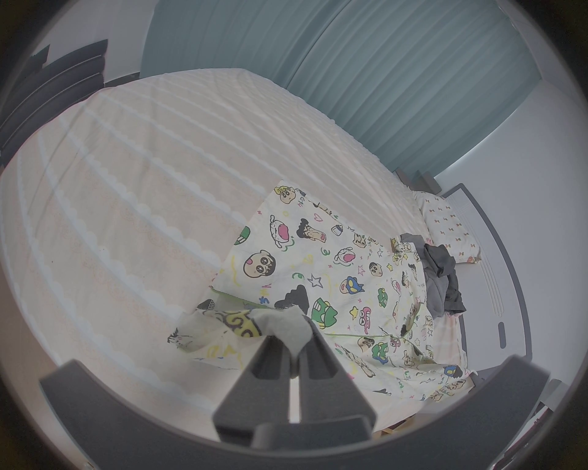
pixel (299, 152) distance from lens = 0.434 m.
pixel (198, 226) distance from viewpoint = 0.197 m.
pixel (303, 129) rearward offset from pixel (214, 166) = 0.299 m.
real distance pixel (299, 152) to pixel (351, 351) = 0.488 m.
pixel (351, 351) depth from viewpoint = 0.208 m.
